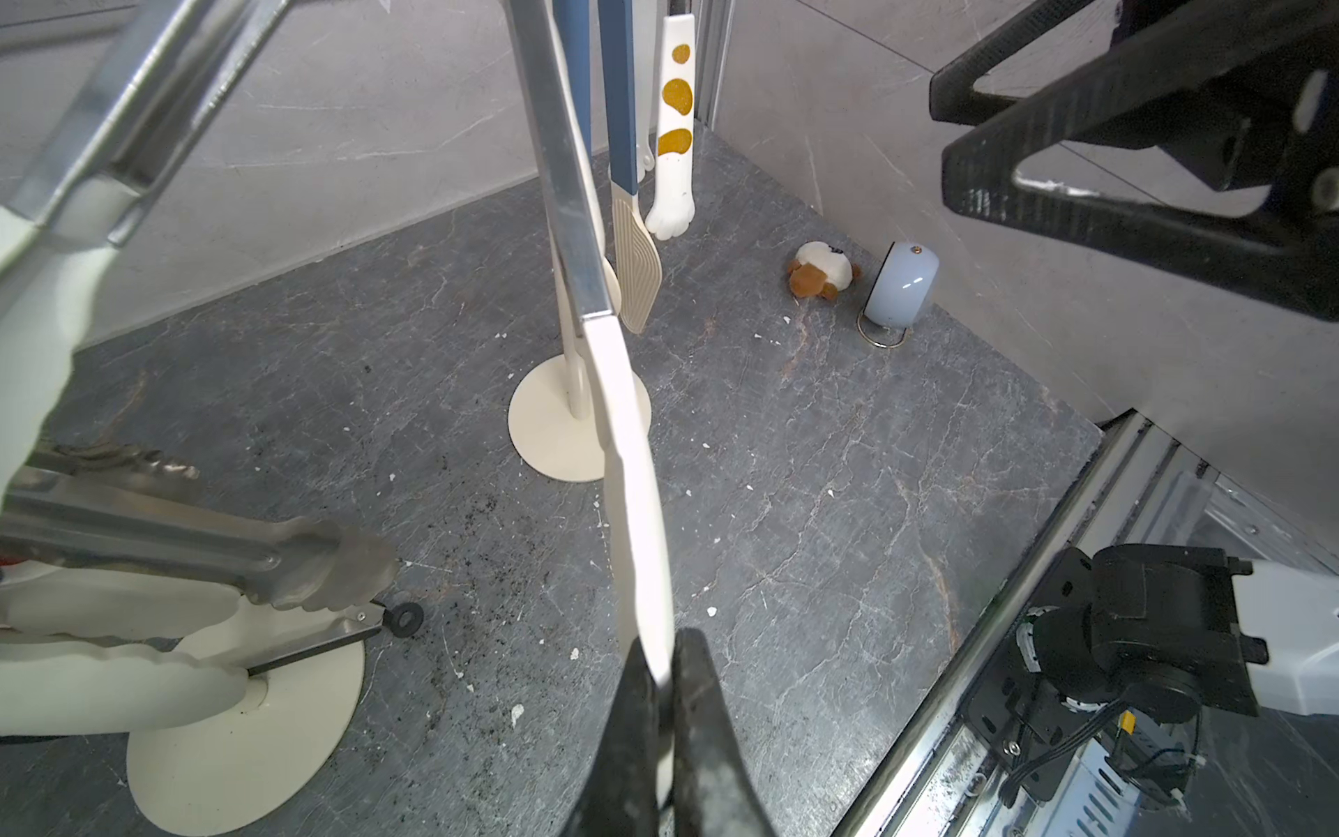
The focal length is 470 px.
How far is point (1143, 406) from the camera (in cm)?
53.3
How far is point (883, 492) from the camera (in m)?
0.456
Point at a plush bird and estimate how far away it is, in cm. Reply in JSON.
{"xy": [820, 268], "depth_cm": 57.0}
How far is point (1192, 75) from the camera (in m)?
0.086
